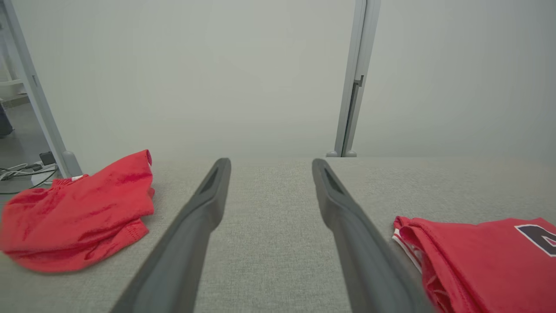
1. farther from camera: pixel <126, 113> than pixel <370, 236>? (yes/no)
yes
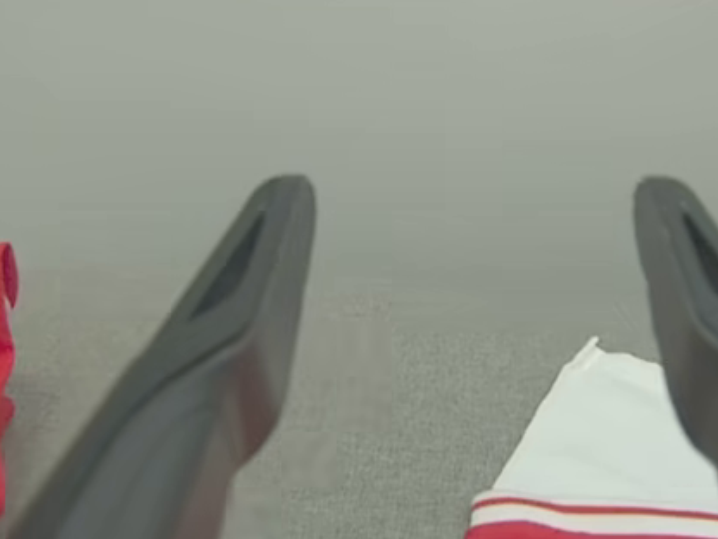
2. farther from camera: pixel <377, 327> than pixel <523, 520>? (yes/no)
yes
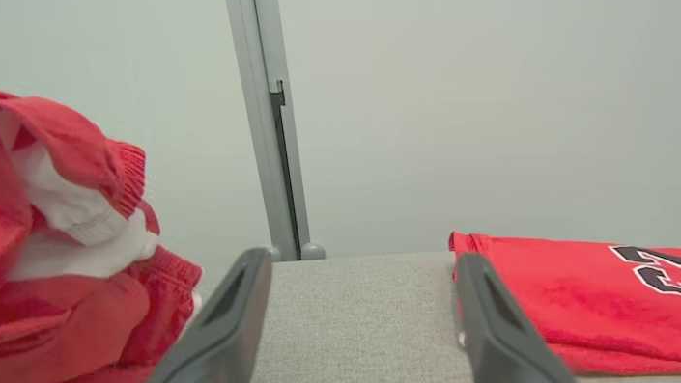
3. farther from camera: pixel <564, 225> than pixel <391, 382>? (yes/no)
yes
